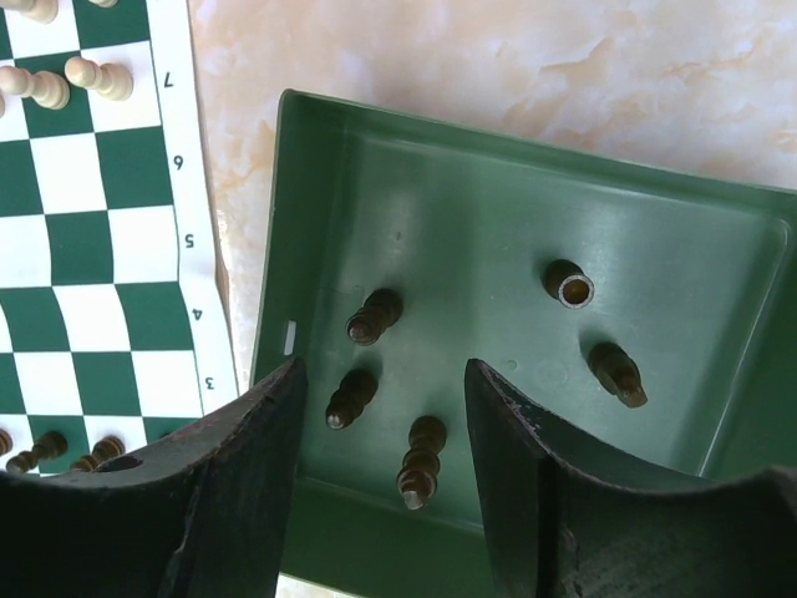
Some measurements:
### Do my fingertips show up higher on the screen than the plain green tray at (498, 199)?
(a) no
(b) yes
a

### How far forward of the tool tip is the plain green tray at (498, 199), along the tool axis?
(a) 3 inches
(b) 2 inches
a

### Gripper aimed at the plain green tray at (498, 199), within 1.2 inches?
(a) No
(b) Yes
a

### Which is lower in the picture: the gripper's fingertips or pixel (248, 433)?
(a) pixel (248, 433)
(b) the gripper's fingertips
a

